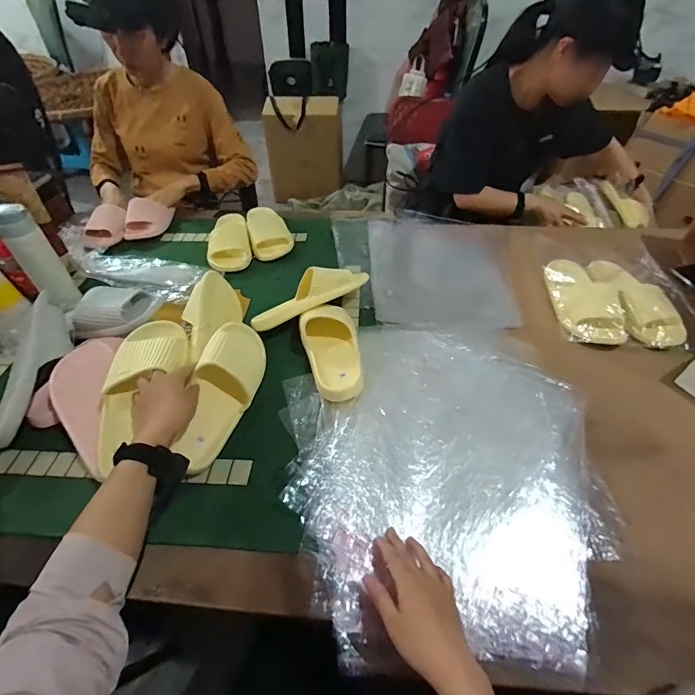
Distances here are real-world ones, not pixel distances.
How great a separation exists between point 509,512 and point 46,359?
743 millimetres

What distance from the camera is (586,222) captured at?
1030mm

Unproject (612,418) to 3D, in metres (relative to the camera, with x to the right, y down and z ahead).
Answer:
(0.414, 0.111, 0.602)

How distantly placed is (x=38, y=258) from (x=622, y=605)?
1.065 meters

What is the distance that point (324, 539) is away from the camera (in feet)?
1.558

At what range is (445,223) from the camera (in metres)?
0.979

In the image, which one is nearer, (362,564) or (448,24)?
(362,564)

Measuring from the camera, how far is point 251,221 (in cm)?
98.3

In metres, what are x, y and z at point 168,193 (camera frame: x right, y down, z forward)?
(-0.492, -0.423, 1.057)

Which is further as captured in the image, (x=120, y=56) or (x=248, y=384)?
(x=120, y=56)

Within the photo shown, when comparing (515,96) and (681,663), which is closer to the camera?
(681,663)

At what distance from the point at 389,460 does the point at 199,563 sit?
11.01 inches

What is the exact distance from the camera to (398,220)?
3.230 ft

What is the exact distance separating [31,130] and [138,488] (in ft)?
5.449

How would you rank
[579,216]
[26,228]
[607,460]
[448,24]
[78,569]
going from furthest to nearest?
1. [448,24]
2. [579,216]
3. [26,228]
4. [607,460]
5. [78,569]

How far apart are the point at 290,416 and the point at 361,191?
1.754 metres

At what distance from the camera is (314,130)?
203.8cm

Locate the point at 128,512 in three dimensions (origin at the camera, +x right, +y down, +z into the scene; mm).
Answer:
(-230, 172, 402)

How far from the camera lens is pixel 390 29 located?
2.060m

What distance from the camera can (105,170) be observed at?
1.187 m

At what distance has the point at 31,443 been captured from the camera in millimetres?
604

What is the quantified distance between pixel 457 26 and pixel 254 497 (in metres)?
2.142

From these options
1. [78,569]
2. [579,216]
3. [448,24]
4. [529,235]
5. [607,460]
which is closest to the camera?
[78,569]
